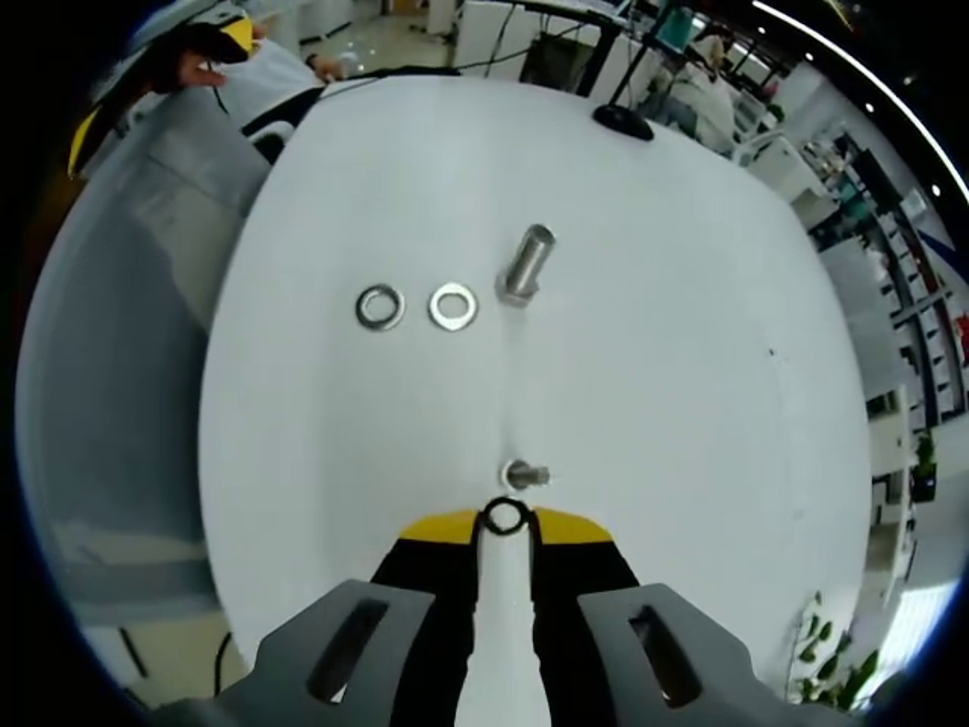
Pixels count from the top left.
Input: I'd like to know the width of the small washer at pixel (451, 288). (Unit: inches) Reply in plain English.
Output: In reality, the small washer at pixel (451, 288) is 1.3 in wide.
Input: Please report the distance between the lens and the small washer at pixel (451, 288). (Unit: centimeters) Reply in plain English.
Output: From the lens, the small washer at pixel (451, 288) is about 22.6 cm away.
